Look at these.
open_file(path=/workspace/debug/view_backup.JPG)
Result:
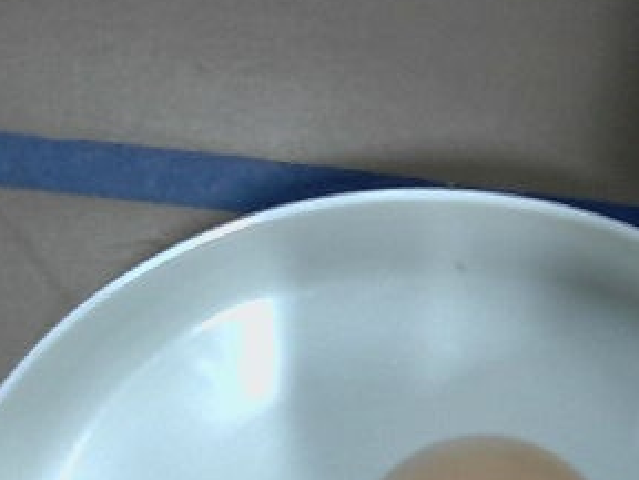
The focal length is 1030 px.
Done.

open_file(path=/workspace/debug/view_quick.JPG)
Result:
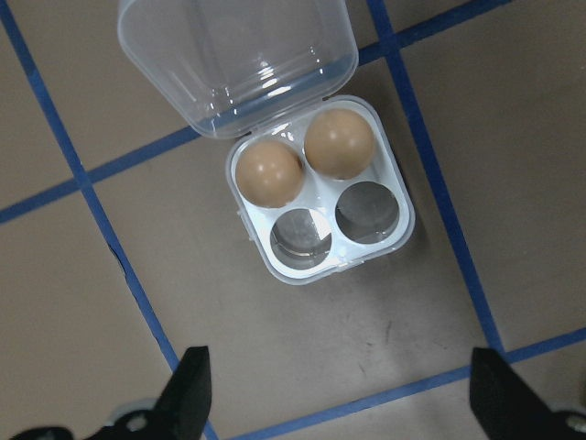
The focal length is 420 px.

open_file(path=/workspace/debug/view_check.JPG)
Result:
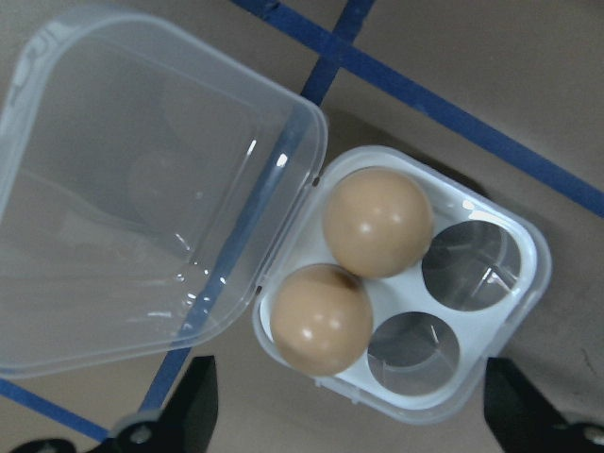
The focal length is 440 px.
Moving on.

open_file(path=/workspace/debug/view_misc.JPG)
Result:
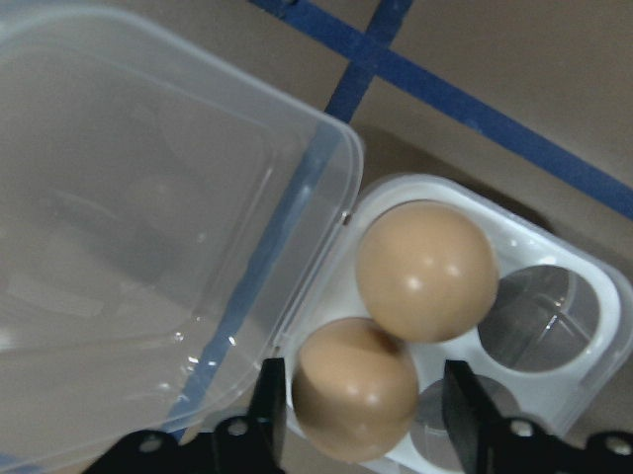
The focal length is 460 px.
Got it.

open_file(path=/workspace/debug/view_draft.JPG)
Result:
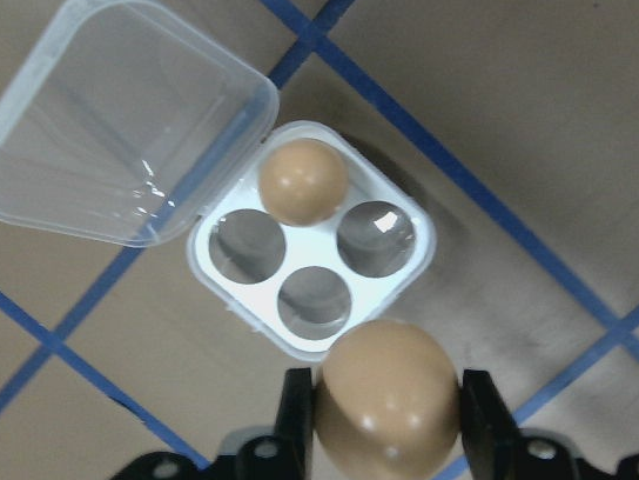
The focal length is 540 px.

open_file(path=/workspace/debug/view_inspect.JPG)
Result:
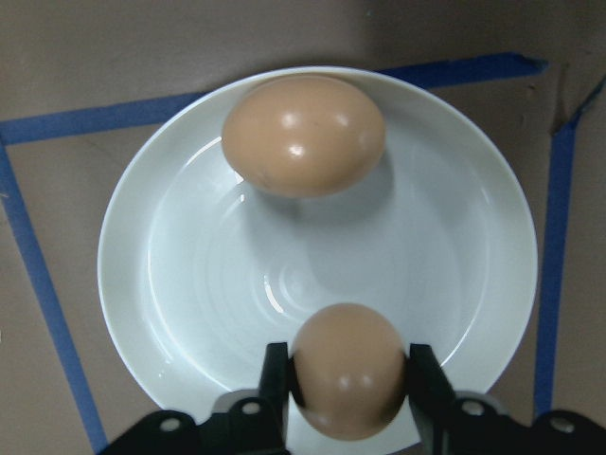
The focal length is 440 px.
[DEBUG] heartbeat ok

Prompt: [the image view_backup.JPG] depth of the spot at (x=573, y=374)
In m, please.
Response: 0.180m

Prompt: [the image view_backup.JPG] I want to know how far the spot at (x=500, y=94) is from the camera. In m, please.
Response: 0.178m

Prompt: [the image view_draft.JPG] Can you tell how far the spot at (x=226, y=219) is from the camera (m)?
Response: 0.293m

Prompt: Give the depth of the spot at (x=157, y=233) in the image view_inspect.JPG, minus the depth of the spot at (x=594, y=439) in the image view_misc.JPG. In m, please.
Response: 0.091m

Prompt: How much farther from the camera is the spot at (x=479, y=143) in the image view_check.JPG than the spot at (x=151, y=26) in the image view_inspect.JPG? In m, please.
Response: 0.029m

